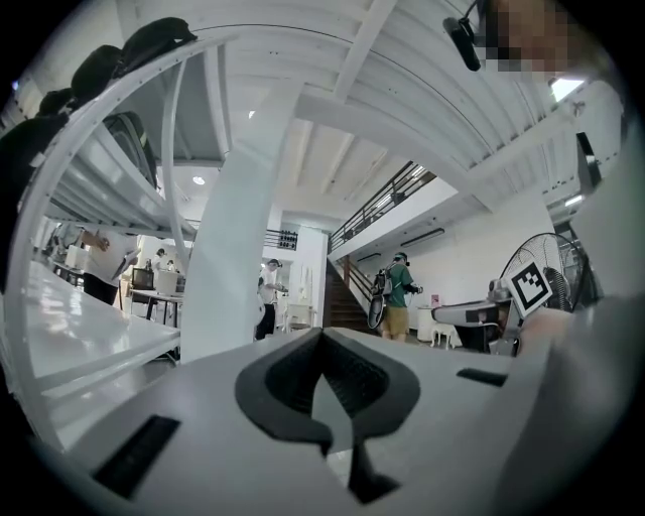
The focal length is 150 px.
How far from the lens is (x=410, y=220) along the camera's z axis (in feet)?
8.633

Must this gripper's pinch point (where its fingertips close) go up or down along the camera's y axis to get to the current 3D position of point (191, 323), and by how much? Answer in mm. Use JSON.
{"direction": "down", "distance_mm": 160}

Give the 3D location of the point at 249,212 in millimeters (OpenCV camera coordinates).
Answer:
(-257, -153, 496)

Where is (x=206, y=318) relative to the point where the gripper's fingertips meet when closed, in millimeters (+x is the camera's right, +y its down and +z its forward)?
(-369, 146, 275)

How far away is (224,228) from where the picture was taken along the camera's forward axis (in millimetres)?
460

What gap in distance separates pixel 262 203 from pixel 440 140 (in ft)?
6.713

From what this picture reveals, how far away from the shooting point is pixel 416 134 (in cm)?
116.9

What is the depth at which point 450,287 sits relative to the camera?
2650 mm

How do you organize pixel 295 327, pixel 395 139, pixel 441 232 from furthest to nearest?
pixel 441 232
pixel 295 327
pixel 395 139

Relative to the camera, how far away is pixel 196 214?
4.981 m

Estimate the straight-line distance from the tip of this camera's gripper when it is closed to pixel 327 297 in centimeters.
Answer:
253.9

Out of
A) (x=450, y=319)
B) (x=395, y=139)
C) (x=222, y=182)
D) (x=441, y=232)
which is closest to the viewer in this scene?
(x=450, y=319)

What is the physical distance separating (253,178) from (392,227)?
3.159 meters

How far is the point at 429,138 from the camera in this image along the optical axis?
1.225 metres

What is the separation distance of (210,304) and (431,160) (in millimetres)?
2144

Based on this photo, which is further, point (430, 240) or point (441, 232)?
point (430, 240)

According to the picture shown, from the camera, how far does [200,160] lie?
59.6cm

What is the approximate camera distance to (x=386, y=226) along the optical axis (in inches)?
129.70

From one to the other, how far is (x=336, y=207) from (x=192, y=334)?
25.280 feet

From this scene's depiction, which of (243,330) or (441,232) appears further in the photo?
(441,232)

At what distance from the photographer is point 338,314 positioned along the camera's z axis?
10.907 feet

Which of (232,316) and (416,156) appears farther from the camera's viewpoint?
(416,156)

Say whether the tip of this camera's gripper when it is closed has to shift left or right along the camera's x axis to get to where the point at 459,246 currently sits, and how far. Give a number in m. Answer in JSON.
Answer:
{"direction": "right", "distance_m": 2.922}

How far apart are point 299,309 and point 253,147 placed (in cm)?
262.6

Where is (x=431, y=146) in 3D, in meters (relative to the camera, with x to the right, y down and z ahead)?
(1.195, -1.187, 1.225)

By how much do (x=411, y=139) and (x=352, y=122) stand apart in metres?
0.598

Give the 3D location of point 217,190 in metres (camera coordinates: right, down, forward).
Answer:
(-0.390, -0.240, 0.475)
